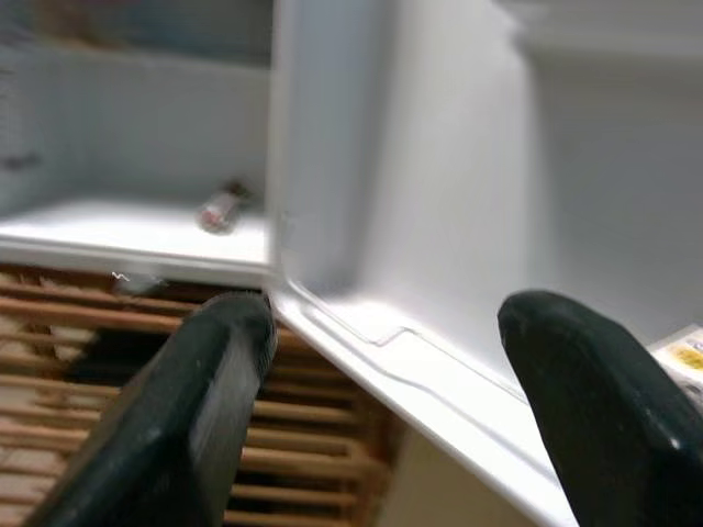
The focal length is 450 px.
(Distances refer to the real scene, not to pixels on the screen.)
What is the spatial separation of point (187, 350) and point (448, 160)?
25.6 cm

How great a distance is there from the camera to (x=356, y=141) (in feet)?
1.080

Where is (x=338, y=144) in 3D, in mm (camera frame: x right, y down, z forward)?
(-12, -86, 323)

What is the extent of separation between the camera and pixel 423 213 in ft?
1.046

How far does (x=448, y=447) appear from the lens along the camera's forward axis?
25.3cm

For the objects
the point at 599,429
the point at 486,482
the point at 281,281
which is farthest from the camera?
the point at 281,281

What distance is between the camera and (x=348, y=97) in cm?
31.3

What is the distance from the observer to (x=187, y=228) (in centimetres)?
52.6

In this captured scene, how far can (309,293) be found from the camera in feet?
1.145

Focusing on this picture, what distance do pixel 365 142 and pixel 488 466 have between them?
0.228 meters

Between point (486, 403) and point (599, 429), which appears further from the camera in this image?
point (486, 403)

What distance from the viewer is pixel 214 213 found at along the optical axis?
0.526 meters

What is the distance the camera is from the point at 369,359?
0.995 ft

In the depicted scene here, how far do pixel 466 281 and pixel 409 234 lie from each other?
56 millimetres

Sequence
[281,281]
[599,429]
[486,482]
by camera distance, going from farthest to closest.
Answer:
[281,281]
[486,482]
[599,429]

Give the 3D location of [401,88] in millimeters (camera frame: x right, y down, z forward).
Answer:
(31, -120, 307)

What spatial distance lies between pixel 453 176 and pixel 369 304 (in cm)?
12.2

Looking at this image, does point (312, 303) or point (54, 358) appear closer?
point (312, 303)

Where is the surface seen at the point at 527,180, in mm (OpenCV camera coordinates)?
(101, -48, 263)

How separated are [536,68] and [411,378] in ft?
0.646

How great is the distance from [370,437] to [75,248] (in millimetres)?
389

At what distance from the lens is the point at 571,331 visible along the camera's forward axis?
75 millimetres

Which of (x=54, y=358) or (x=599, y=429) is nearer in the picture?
(x=599, y=429)
